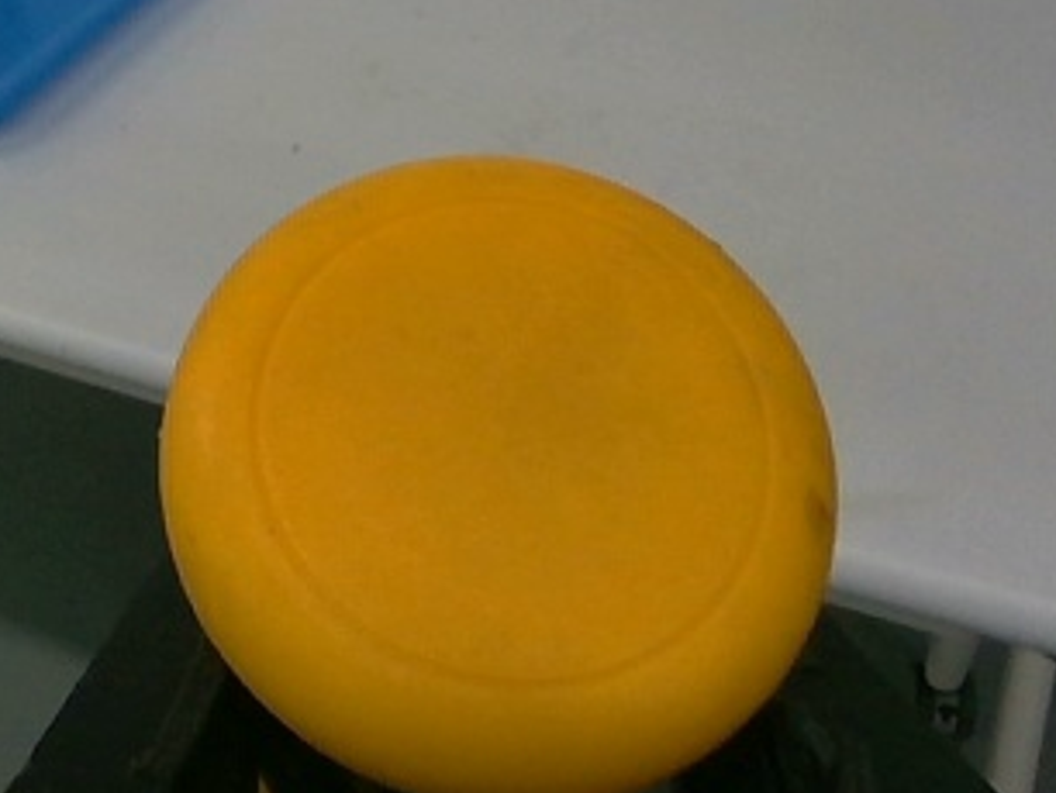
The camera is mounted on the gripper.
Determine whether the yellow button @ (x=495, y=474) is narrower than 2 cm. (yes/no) No.
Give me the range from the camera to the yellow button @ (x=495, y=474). 7.3 cm.
